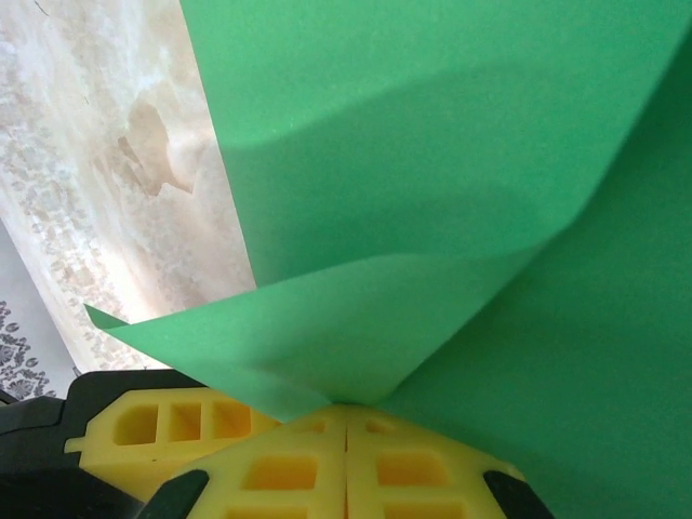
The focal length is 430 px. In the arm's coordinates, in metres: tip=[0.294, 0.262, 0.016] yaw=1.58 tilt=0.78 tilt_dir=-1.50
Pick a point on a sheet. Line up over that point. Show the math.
Sheet: at (433, 162)
Spot straight below the gripper: (374, 404)
Error right in the picture ≈ 0.012 m
Error up in the picture ≈ 0.059 m
Picture right, in the arm's axes = (cos(yaw), sin(yaw)) = (cos(1.58), sin(1.58)) = (-0.009, 1.000)
Picture up, in the arm's axes = (-sin(yaw), cos(yaw)) = (-1.000, -0.009)
Move = error right × picture right + error up × picture up = 0.012 × (-0.009, 1.000) + 0.059 × (-1.000, -0.009) = (-0.059, 0.011) m
Goal = tip + move = (0.294, 0.262) + (-0.059, 0.011) = (0.235, 0.273) m
Length of the move = √((-0.059)² + 0.011²) = 0.060 m
Lined up before moving (within 0.02 m)? 0.060 ≥ 0.02, so no
